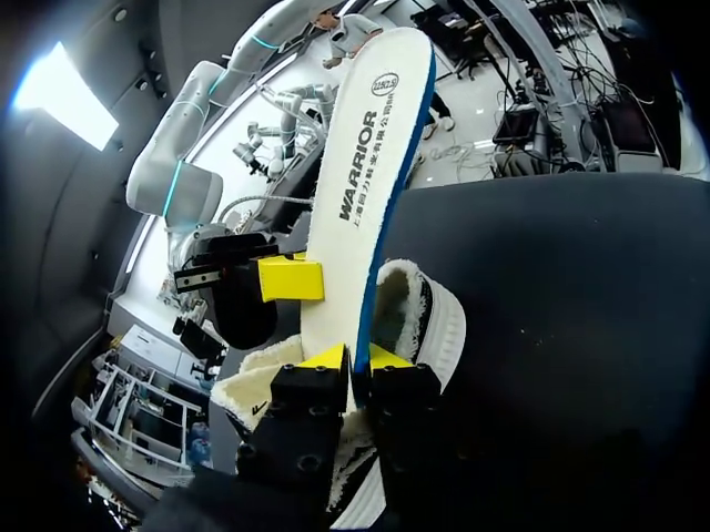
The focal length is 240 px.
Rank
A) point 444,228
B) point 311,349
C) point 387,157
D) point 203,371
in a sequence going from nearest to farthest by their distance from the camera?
1. point 387,157
2. point 311,349
3. point 444,228
4. point 203,371

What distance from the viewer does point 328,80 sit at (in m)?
4.172

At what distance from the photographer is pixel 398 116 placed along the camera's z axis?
3.11 inches

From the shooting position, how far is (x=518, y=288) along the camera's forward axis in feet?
0.404

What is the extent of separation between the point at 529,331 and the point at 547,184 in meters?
0.115

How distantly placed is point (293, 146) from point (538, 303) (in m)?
1.595

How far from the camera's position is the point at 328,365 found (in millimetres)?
90

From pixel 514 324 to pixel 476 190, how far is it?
0.430 ft

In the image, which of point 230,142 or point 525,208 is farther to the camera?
point 230,142

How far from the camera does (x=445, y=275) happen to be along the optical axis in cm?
17.6

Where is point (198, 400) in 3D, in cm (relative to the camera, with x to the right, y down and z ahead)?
(-235.1, 206.7, 240.1)

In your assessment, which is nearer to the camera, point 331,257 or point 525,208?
point 331,257

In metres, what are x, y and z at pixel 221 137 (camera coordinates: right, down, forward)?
(-2.639, -2.392, 3.537)

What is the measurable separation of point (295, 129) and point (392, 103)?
1.469 m

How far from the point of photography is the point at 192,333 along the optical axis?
8.435ft

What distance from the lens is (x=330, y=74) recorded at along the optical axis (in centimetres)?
417.0

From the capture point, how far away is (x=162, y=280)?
10.684 feet

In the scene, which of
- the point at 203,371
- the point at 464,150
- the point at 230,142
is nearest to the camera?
the point at 464,150

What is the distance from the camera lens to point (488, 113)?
1.527m

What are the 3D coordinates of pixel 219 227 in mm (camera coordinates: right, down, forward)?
(-178, -43, 263)

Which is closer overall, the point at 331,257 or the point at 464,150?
the point at 331,257

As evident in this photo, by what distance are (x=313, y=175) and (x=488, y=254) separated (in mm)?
1195

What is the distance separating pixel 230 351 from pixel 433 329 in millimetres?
634
